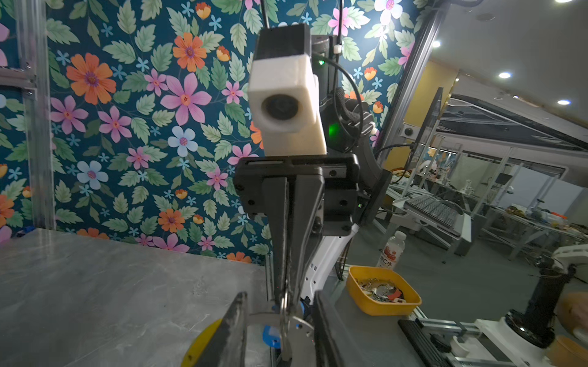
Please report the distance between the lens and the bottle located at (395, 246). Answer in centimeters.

Approximately 86.3 centimeters

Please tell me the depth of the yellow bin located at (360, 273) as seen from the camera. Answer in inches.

Approximately 31.2 inches

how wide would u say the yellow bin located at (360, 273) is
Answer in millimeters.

Approximately 266 millimeters

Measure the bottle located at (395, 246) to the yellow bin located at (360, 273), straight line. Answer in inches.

Approximately 8.0 inches

